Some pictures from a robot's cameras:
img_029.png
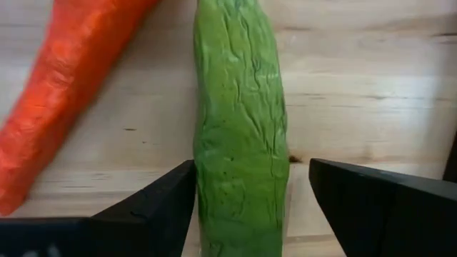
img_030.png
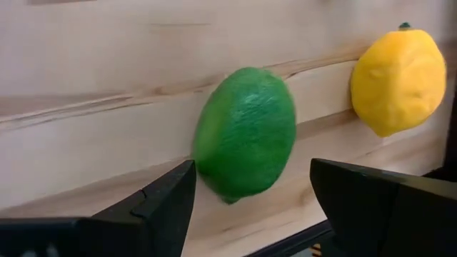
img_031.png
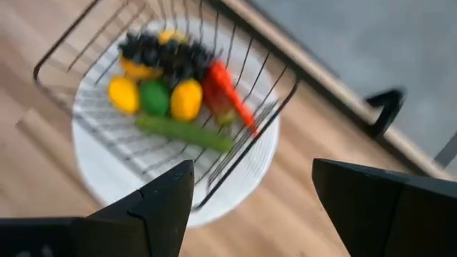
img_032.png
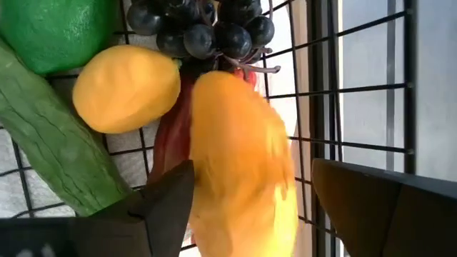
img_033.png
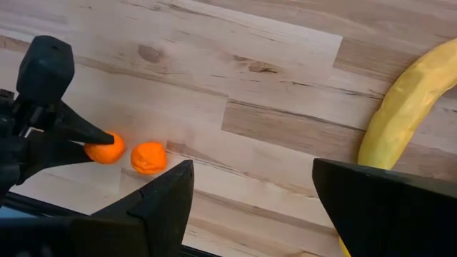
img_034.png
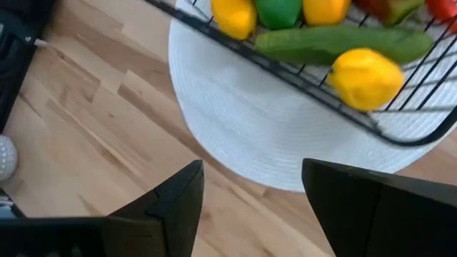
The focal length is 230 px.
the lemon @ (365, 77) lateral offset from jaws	Right: 0.101 m.
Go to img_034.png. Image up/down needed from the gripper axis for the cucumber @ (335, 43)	Up.
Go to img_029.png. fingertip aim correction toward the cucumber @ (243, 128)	Left: 0.007 m; up: 0.026 m.
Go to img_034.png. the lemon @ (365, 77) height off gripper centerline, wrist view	Up: 0.029 m.
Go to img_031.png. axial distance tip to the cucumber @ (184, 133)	0.250 m.
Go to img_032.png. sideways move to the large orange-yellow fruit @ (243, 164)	Left: 0.006 m.
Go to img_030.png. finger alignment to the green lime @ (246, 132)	Left: 0.004 m; up: 0.017 m.
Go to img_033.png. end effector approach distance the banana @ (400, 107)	0.120 m.
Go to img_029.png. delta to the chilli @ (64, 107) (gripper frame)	Left: 0.074 m; up: 0.033 m; back: 0.012 m.
